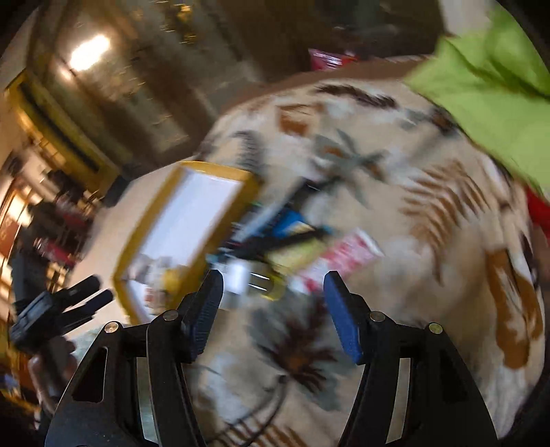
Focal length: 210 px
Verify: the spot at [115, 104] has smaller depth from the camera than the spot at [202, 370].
No
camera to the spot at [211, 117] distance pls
1.273 meters
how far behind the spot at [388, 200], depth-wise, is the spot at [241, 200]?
0.073 meters
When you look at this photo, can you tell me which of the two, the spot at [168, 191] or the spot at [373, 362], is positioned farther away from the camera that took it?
The spot at [168, 191]
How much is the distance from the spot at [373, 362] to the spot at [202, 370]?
0.252 meters
